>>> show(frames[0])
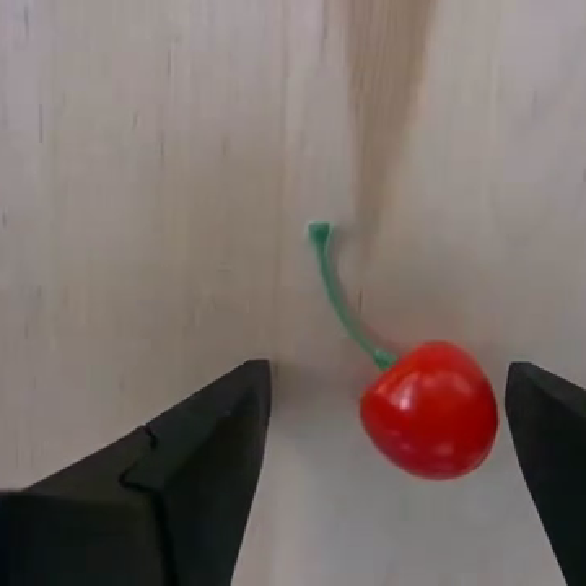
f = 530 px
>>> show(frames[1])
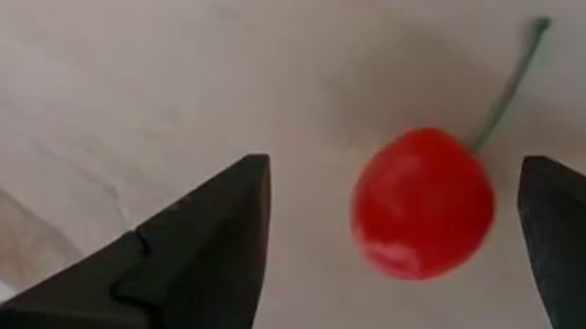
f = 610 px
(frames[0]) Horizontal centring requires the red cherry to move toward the left.
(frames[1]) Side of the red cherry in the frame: right.
